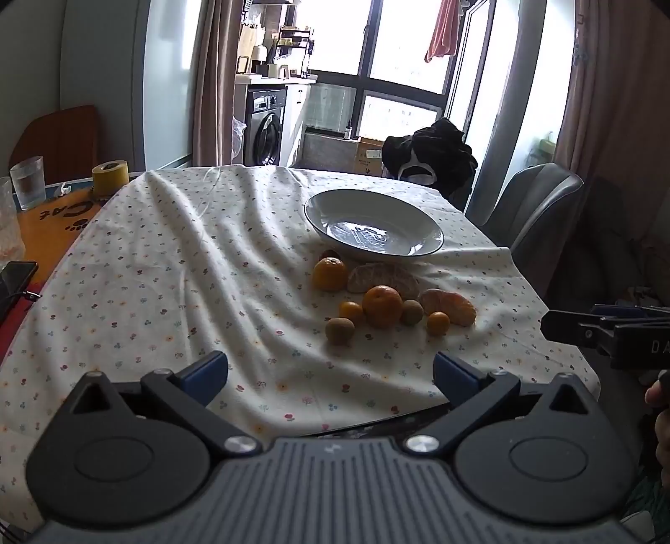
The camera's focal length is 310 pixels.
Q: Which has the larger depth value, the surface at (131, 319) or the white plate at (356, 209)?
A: the white plate at (356, 209)
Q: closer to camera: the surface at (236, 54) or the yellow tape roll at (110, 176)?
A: The yellow tape roll at (110, 176), it seems.
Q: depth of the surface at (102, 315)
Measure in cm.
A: It's about 26.1 centimeters away.
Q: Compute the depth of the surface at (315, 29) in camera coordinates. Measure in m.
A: Estimated at 2.290 meters.
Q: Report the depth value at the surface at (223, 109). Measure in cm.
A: The camera is 123.0 centimeters from the surface at (223, 109).
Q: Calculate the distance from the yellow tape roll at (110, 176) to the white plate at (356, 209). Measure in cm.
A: Straight line: 47.9 centimeters.
